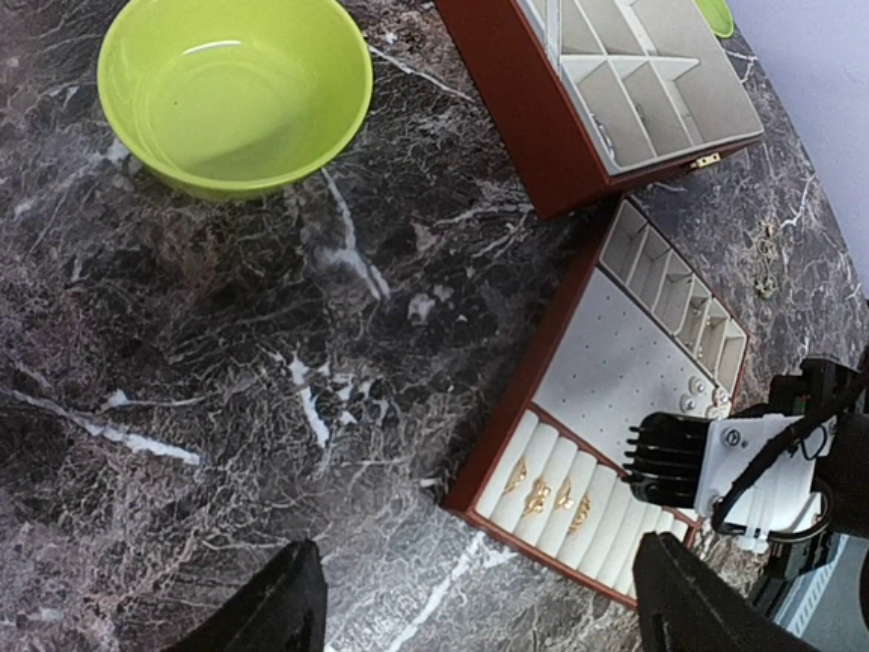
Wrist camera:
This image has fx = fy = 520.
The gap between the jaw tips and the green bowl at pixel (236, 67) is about 9 inches.
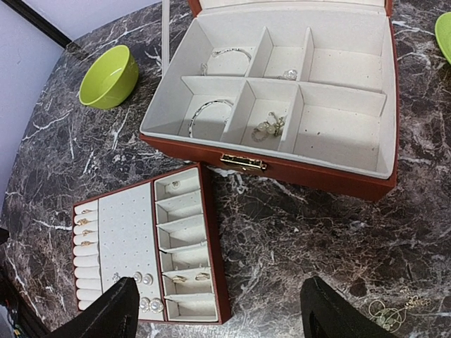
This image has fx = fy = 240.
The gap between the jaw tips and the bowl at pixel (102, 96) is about 12 inches.
